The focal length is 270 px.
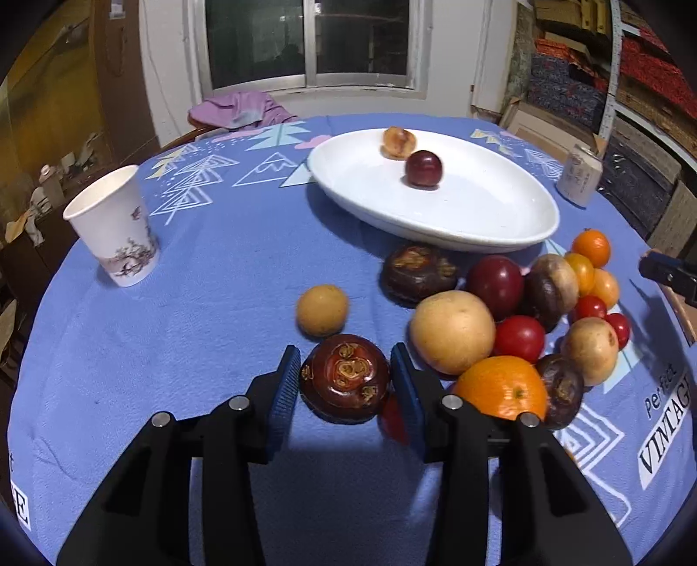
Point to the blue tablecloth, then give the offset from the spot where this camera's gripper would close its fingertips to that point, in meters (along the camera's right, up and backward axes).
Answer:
[209, 330], offset (-0.082, 0.008, -0.017)

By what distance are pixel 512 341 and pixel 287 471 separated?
12.6 cm

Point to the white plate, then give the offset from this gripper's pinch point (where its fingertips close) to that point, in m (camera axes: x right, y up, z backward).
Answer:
[514,217], offset (0.170, 0.104, -0.092)

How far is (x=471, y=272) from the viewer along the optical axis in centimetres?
14.7

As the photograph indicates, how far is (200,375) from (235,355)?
0.95 inches

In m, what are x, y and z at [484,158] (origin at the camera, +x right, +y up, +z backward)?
(0.184, 0.169, -0.289)

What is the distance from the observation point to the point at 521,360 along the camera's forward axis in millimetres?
96

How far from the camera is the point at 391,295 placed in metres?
0.166

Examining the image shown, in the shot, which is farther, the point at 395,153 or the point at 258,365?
the point at 395,153

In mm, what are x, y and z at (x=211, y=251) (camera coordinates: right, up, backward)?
(-108, 29, -197)

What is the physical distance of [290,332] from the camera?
14.8 cm

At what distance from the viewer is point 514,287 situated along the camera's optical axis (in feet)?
0.429

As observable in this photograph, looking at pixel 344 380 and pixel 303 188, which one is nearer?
pixel 344 380

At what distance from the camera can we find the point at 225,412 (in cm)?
6.7

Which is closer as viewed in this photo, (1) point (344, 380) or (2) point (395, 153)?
(1) point (344, 380)

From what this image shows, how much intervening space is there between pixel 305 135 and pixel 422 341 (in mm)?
381

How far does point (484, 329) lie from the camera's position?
117 millimetres

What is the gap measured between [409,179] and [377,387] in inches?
8.41

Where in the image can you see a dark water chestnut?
(344, 378)

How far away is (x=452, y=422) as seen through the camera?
0.066 metres
